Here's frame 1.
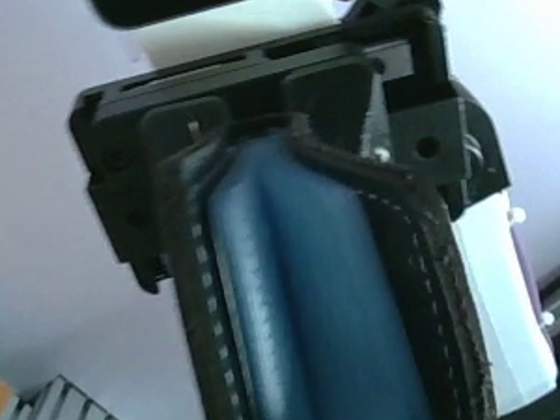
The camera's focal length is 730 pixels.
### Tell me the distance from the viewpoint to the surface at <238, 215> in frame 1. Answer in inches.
3.6

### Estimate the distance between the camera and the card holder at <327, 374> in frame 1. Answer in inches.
3.5

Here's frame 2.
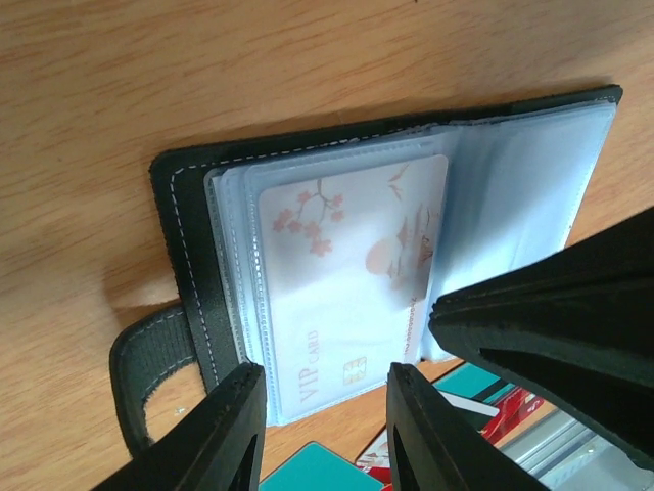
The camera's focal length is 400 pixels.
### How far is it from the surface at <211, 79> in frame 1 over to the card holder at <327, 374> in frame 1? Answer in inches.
4.2

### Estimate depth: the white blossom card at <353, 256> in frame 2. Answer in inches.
4.4

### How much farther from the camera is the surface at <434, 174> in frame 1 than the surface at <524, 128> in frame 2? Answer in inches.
3.6

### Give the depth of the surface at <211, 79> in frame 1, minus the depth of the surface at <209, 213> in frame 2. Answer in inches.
3.4

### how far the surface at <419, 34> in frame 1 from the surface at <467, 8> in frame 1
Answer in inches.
18.5

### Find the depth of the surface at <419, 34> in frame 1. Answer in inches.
7.4

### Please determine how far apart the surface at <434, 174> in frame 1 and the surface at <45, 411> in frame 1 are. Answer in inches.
25.6

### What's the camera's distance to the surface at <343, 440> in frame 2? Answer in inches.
7.1

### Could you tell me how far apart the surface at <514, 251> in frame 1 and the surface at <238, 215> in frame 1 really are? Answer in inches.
11.0

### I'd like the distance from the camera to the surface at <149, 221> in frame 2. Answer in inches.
3.7

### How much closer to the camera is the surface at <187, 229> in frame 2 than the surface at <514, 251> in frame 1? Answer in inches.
9.9

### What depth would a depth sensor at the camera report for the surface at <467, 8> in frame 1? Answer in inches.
24.5

